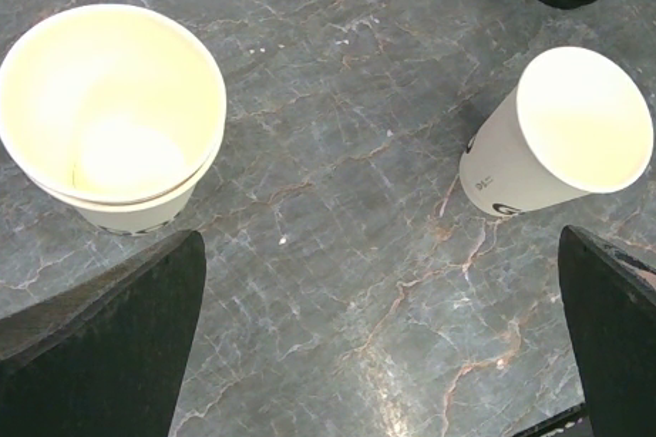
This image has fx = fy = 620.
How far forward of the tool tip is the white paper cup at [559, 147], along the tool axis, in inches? 5.9 inches or so.
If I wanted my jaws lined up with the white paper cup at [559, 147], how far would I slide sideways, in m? It's 0.102 metres right.
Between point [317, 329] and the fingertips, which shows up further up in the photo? In the photo, the fingertips appear further up.
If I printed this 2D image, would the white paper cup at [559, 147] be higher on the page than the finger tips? Yes.
